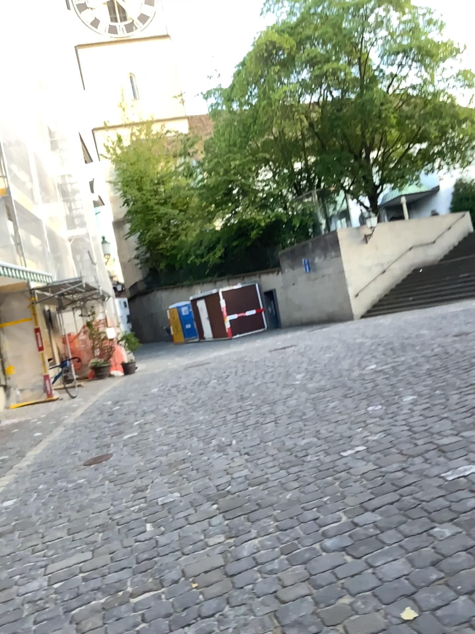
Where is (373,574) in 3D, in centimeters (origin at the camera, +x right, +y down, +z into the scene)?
(59, 113, 227)

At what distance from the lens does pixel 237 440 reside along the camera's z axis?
4.86 meters

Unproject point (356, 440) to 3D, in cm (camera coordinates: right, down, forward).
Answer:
(91, 99, 403)

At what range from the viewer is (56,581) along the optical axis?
9.82ft

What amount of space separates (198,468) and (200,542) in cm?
138

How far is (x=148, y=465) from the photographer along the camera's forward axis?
479 cm

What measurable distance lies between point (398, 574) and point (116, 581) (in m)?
1.48

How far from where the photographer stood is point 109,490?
4.35 meters

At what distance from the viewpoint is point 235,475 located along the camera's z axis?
3975mm

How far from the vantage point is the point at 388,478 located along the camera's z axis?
10.5ft

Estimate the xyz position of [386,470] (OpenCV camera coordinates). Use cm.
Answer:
(94, 101, 334)

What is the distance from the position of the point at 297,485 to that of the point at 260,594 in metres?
1.18

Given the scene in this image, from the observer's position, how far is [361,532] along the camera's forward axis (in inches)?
104

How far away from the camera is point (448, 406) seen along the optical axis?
14.0 feet

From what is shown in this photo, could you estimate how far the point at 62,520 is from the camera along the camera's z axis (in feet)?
12.9
